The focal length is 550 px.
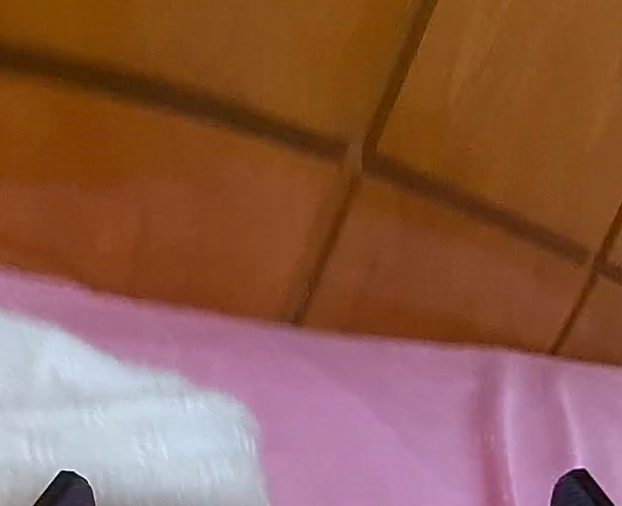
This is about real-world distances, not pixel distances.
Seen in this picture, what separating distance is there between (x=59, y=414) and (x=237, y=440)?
7.8cm

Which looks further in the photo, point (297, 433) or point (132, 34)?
point (132, 34)

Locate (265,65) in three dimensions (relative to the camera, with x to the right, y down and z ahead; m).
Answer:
(-0.036, -0.153, 0.433)

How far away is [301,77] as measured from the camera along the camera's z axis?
45.0 centimetres

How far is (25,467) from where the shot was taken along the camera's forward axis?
0.172m

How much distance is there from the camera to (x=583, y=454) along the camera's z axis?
1.334 ft

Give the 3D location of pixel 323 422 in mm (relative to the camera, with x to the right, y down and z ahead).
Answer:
(7, 99, 316)

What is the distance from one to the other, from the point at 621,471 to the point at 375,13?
45.1 centimetres

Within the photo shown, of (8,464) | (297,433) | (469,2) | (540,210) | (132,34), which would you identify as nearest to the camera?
(8,464)

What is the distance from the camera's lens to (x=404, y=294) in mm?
590

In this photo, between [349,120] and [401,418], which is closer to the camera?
[401,418]

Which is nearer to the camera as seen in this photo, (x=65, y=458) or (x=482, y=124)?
(x=65, y=458)

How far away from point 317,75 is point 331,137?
0.058m

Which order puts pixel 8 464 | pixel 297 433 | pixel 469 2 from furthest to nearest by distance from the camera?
pixel 469 2
pixel 297 433
pixel 8 464

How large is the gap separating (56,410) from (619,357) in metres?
0.902

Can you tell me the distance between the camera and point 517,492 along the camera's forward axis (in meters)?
0.312

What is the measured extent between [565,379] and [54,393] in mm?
543

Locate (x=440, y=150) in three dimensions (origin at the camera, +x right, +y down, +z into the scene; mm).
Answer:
(127, -104, 535)

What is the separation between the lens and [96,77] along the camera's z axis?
15.00 inches

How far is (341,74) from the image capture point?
463 millimetres

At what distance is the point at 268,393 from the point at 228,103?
23.6 cm

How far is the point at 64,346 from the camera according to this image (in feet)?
0.790

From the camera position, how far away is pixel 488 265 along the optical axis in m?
0.622
